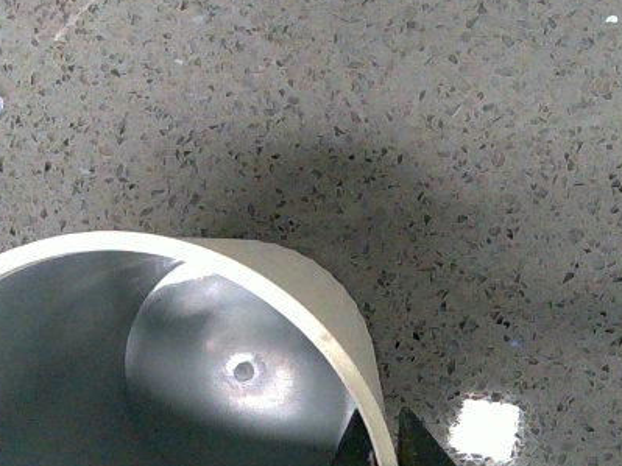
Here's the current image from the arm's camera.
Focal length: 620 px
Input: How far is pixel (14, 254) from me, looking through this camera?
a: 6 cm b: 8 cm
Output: b
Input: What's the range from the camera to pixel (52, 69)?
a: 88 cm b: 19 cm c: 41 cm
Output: b
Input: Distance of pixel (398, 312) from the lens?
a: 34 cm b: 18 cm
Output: b
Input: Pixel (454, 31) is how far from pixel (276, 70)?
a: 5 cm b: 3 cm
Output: a
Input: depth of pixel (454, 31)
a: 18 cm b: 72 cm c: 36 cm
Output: a
